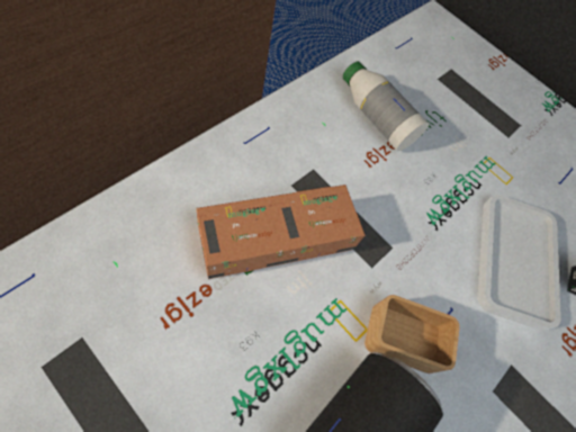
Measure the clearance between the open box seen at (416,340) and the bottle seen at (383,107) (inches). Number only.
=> 7.4
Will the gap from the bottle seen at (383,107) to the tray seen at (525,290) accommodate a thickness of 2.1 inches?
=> yes
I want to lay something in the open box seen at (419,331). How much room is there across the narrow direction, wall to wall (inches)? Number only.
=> 1.7
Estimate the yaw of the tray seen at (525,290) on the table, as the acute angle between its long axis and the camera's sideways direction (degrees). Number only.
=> 73
